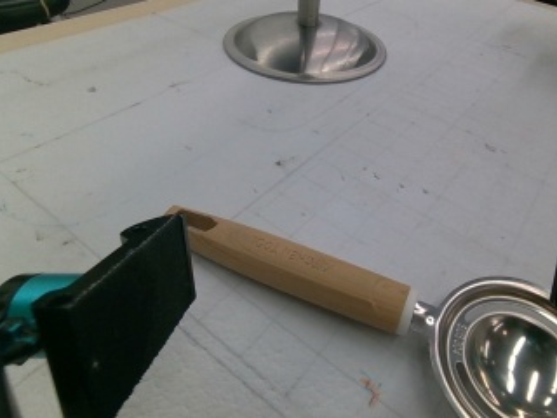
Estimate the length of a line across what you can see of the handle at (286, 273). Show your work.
Real span ~ 2.0 cm
Edge pixels: (280, 289), (297, 245)
Span in the image = sqrt((297 - 280)**2 + (289 - 245)**2) = 47 px
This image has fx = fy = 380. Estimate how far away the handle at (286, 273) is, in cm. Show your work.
Distance = focal length * real span / span in the image = 380 * 2.0 / 47 = 16.2 cm
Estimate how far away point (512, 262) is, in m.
0.192
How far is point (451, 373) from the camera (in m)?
0.138
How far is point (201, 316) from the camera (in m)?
0.155
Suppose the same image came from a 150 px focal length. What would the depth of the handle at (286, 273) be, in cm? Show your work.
Distance = focal length * real span / span in the image = 150 * 2.0 / 47 = 6.4 cm
